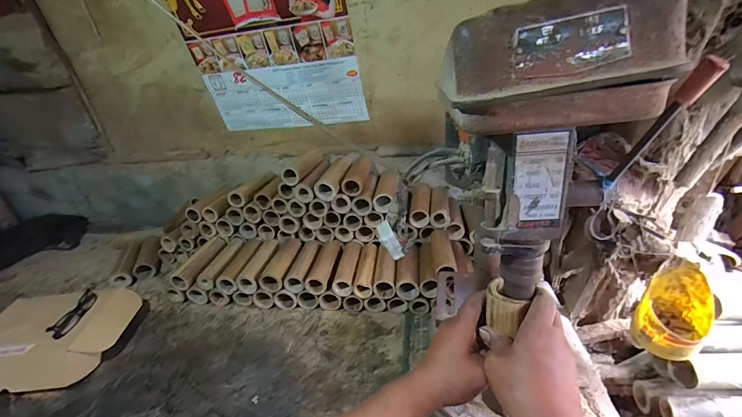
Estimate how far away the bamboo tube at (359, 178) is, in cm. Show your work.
Endpoints: (367, 156), (347, 195)
Actual size: about 12.2 cm
Apparent size = sqrt((367 - 347)^2 + (195 - 156)^2) = 44 px
Focal length: about 350 px
Depth = focal length * actual size / apparent size = 350 * 12.2 / 44 = 97.0 cm
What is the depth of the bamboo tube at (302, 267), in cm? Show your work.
Endpoints: (311, 241), (291, 293)
Actual size: about 15.0 cm
Apparent size = sqrt((311 - 291)^2 + (293 - 241)^2) = 56 px
Depth = focal length * actual size / apparent size = 350 * 15.0 / 56 = 93.8 cm
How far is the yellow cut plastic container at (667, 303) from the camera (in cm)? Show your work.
Endpoints: (699, 266), (653, 355)
Actual size: about 16.4 cm
Apparent size = sqrt((699 - 653)^2 + (355 - 266)^2) = 100 px
Depth = focal length * actual size / apparent size = 350 * 16.4 / 100 = 57.4 cm
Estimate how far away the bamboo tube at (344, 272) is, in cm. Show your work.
Endpoints: (352, 241), (340, 296)
Actual size: about 15.0 cm
Apparent size = sqrt((352 - 340)^2 + (296 - 241)^2) = 56 px
Depth = focal length * actual size / apparent size = 350 * 15.0 / 56 = 93.8 cm
